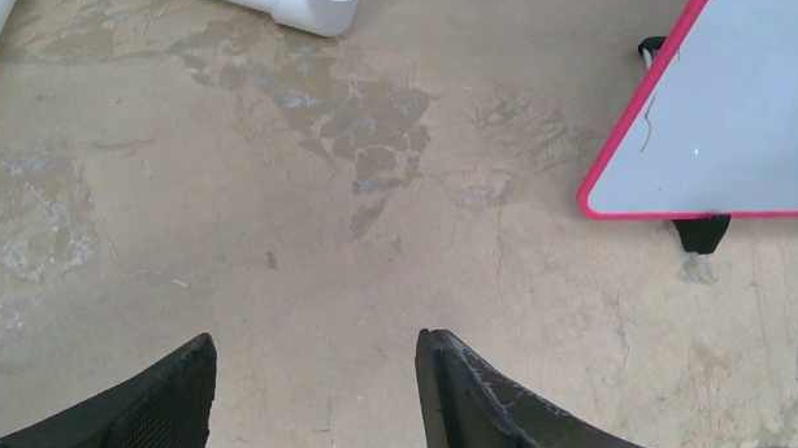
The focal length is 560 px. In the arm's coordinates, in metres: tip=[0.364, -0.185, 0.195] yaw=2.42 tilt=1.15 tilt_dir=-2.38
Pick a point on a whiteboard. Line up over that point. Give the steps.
Whiteboard: at (754, 135)
Where the gripper would land: (277, 383)
Gap right in the picture ≈ 0.266 m
Gap up in the picture ≈ 0.140 m
Picture right, in the arm's axes = (cos(yaw), sin(yaw)) = (cos(2.42), sin(2.42)) = (-0.751, 0.661)
Picture up, in the arm's axes = (-sin(yaw), cos(yaw)) = (-0.661, -0.751)
Move = gap right * picture right + gap up * picture up = 0.266 * (-0.751, 0.661) + 0.140 * (-0.661, -0.751) = (-0.292, 0.071) m
Goal = tip + move = (0.364, -0.185) + (-0.292, 0.071) = (0.072, -0.114) m
Length of the move = sqrt((-0.292)^2 + 0.071^2) = 0.301 m
Lined up to begin with (within 0.02 m)? 0.301 >= 0.02, so no
